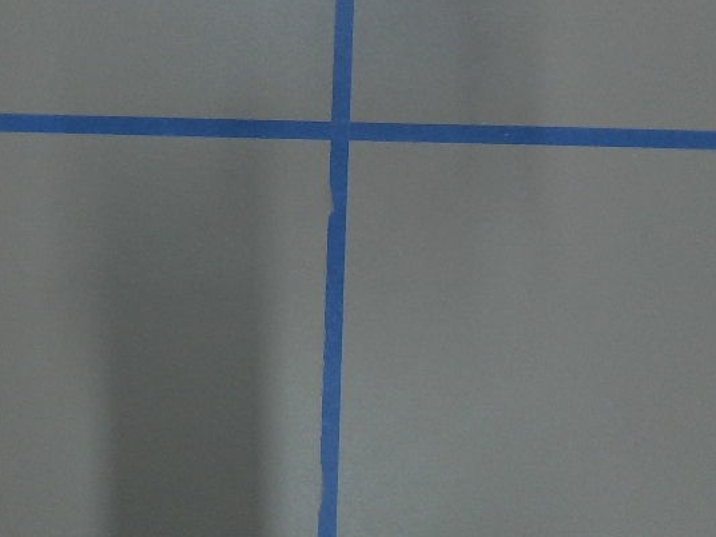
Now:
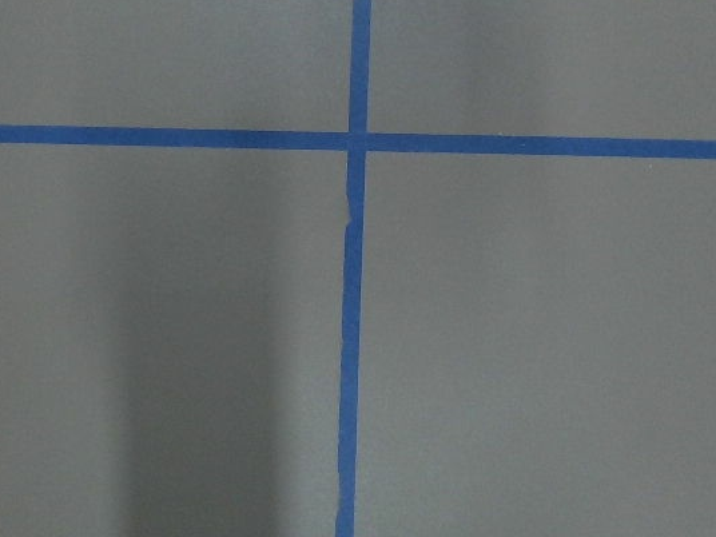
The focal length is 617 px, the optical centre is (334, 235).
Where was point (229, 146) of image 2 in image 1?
[211, 135]
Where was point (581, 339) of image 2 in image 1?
[567, 332]
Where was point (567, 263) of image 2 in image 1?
[552, 254]
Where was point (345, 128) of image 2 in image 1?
[328, 118]
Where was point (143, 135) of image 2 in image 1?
[126, 124]
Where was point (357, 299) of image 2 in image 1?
[340, 290]
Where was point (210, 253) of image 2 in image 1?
[192, 243]
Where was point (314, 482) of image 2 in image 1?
[297, 474]
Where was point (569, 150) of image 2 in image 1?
[555, 139]
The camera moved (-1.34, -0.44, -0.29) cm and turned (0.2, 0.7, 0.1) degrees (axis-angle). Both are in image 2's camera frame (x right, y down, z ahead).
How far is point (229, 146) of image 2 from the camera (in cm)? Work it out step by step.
Match in image 1: (211, 135)
Lens distortion: small
Corrected for the turn = (211, 135) rotated by (-0.2, -0.7, -0.1) degrees = (203, 137)
Shift in x = 203 - 229 = -26 px
Pixels from centre = 203 - 334 = -131 px
Depth = (focal length * move right - pixels from centre * move ahead) / shift = (617 * (-1.34) - (-131) * (-0.29)) / (-26) = (-826.78 - 37.99) / (-26) = -864.77 / (-26) = 33.3 cm
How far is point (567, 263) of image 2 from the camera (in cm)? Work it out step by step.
Match in image 1: (552, 254)
Lens distortion: small
Corrected for the turn = (552, 254) rotated by (-0.2, -0.7, -0.1) degrees = (544, 256)
Shift in x = 544 - 567 = -23 px
Pixels from centre = 544 - 334 = 210 px
Depth = (focal length * move right - pixels from centre * move ahead) / shift = (617 * (-1.34) - 210 * (-0.29)) / (-23) = (-826.78 - (-60.9)) / (-23) = -765.88 / (-23) = 33.3 cm
